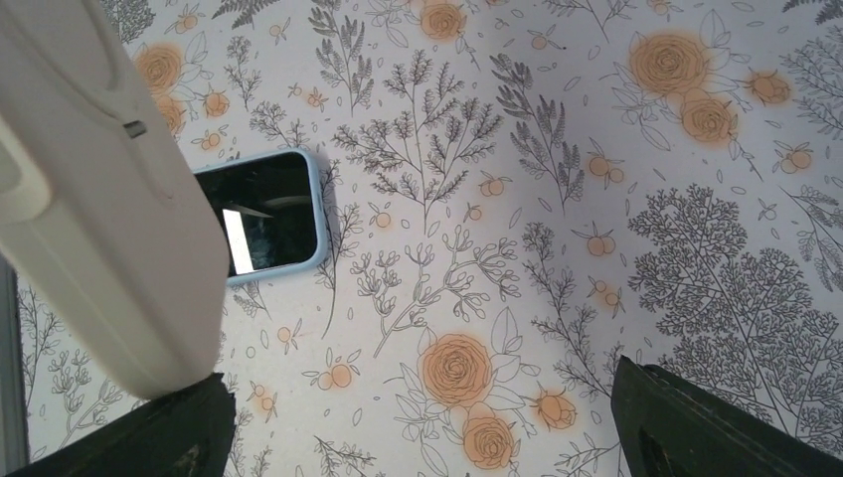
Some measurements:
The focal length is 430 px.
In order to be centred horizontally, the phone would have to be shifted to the right.
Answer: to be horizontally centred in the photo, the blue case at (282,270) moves right.
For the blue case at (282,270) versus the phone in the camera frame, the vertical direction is down.
